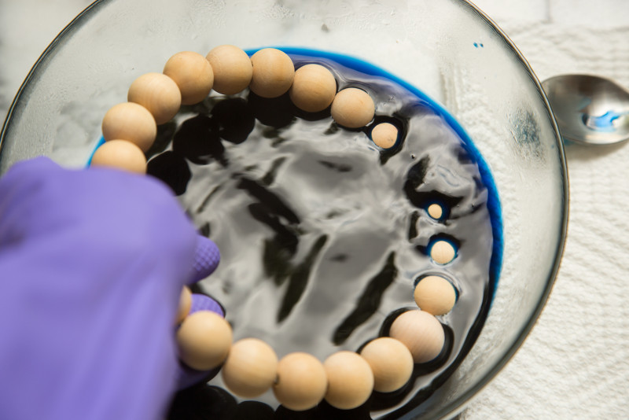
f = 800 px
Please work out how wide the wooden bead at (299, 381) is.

2.0 cm

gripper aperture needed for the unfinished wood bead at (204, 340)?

2.0 cm

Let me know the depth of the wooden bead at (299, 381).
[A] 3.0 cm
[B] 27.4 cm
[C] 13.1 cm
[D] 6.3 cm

B

